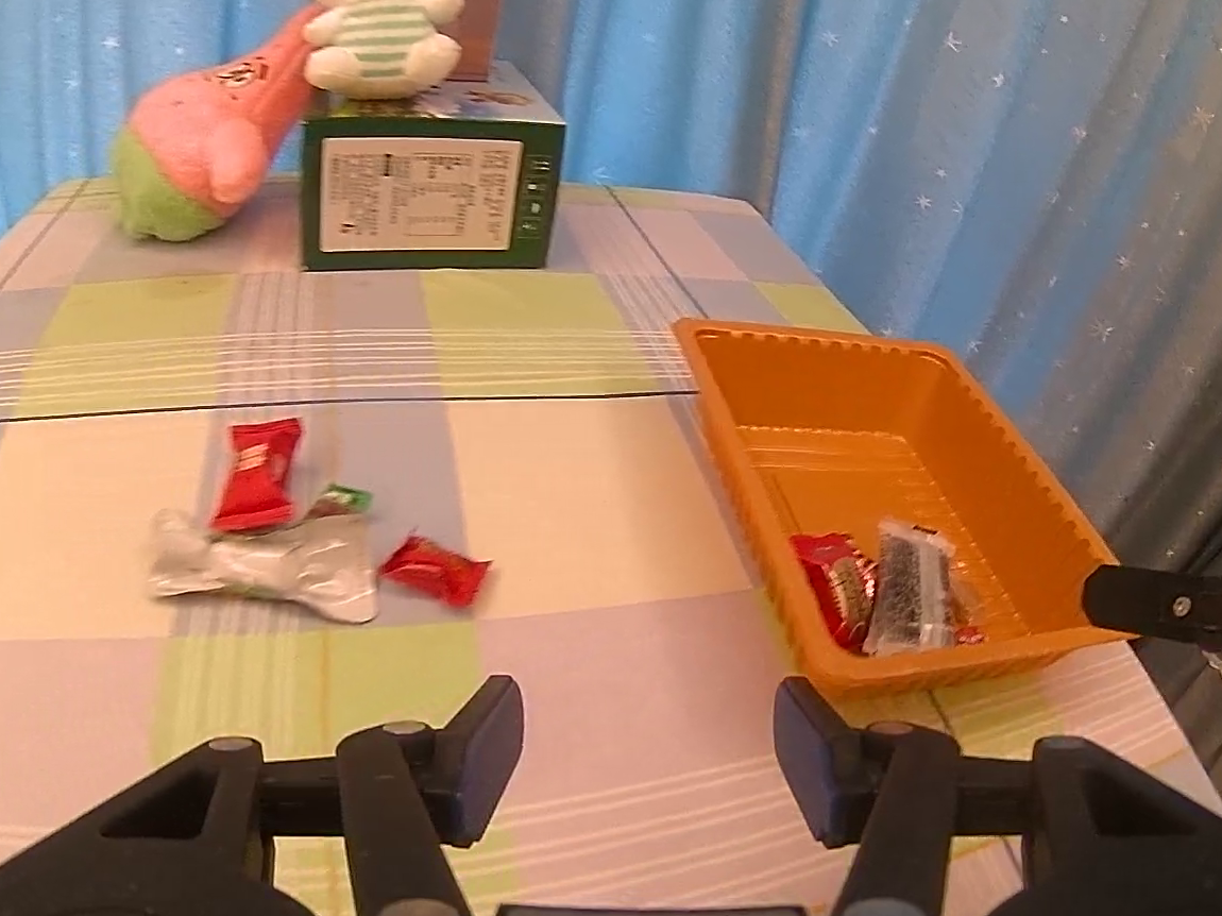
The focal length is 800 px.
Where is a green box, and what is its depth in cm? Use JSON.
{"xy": [445, 175], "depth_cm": 56.4}
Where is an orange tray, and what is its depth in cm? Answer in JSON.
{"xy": [829, 429], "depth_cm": 55.1}
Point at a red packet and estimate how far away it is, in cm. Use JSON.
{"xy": [256, 502], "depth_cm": 37.0}
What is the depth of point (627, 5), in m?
0.807
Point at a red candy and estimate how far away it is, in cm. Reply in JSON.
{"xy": [421, 563], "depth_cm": 36.8}
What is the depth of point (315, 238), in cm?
55.8
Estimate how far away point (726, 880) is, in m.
0.296
